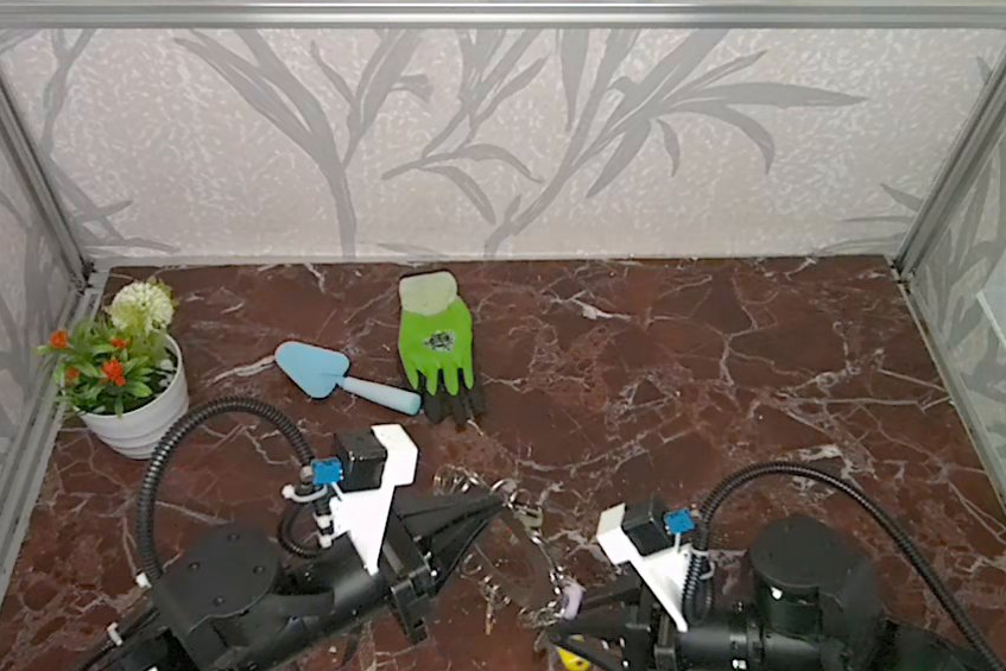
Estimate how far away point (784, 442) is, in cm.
104.9
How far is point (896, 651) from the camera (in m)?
0.571
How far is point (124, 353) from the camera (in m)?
0.932
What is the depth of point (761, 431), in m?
1.061
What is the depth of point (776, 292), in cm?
119.8
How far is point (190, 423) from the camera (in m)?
0.485
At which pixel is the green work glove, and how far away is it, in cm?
(436, 331), 113.8 cm
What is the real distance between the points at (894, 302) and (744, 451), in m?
0.352
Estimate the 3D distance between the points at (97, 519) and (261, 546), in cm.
56.4
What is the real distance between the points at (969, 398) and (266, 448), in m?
0.902
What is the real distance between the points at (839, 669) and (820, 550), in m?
0.079
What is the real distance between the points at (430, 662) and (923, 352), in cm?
75.0
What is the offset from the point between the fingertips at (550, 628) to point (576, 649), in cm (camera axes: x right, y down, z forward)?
1.8, 1.0, -1.7
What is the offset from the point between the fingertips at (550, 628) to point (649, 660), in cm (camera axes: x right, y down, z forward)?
6.5, 0.6, -5.0
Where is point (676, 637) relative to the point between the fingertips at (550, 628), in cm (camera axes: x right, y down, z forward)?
7.8, -1.9, -7.4
